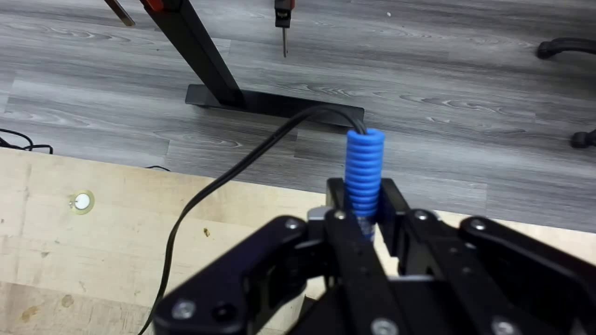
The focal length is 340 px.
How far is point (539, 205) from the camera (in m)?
1.233
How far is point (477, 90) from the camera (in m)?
1.318
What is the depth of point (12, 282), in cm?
34.8
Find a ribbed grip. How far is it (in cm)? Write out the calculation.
Pixel: (365, 144)
Edges: (345, 181), (380, 184)
Size in the image = √((380 - 345)² + (184 - 181)²) = 35 px
Real size ≈ 1.6 cm
Depth = focal length × real size / size in the image = 340 × 1.6 / 35 = 15.5 cm
